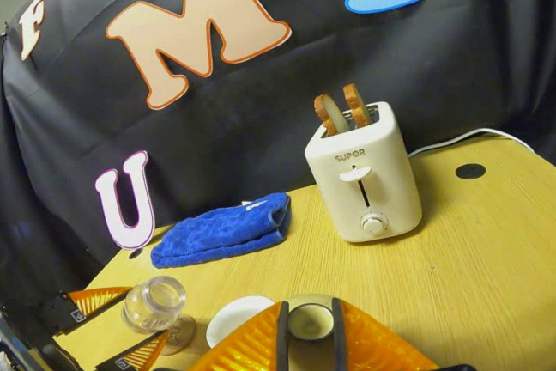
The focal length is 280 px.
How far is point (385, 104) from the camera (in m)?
0.445
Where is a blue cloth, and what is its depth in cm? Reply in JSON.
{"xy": [235, 230], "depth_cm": 50.4}
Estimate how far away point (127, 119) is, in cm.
61.1
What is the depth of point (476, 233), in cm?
29.8
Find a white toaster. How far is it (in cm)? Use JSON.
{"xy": [357, 159], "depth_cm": 31.1}
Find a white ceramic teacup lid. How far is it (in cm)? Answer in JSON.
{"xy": [235, 313], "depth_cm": 25.5}
